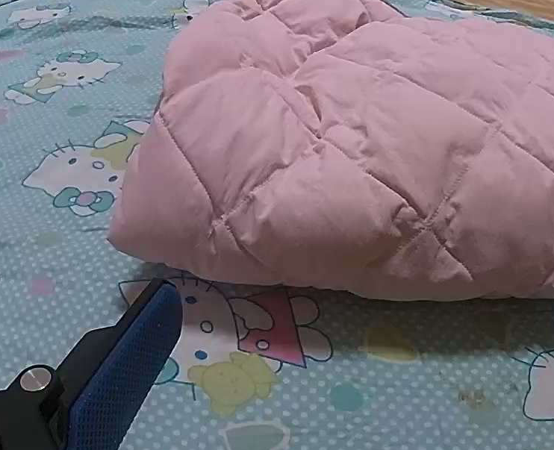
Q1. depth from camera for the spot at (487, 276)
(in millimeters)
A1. 220 millimeters or so.

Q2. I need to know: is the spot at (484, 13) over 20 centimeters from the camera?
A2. Yes

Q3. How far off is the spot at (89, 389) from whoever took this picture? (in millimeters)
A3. The spot at (89, 389) sits about 79 millimeters away.

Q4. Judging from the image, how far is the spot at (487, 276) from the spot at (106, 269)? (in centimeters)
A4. My estimate is 22.2 centimeters.

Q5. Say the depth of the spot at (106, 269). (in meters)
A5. The spot at (106, 269) sits about 0.276 meters away.

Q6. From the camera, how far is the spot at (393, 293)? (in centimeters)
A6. 23.4 centimeters or so.

